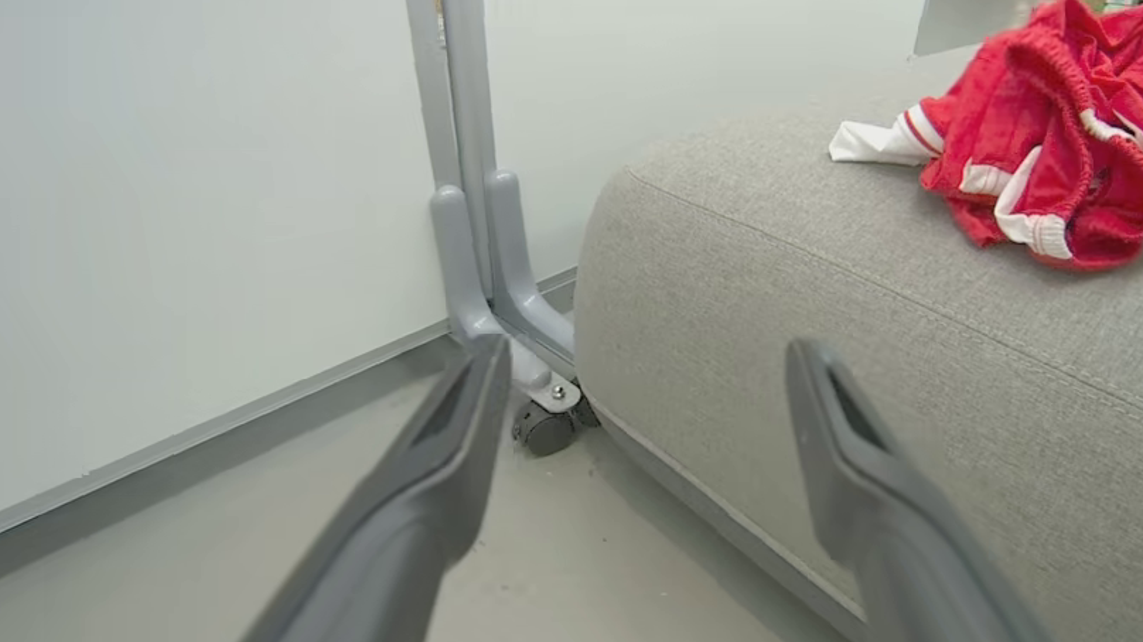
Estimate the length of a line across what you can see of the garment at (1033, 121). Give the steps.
Physical span ≈ 14.2 cm
Endpoints: (992, 38), (1107, 267)
Span in the image = √((1107 − 992)² + (267 − 38)²) = 256 px
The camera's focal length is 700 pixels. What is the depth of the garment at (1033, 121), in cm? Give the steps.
Distance = focal length × physical span ÷ span in the image = 700 × 14.2 ÷ 256 = 38.8 cm
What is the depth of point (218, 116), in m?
0.559
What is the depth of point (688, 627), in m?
0.575
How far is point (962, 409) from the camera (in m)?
0.366
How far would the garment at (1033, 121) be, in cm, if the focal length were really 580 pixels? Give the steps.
Distance = focal length × physical span ÷ span in the image = 580 × 14.2 ÷ 256 = 32.2 cm
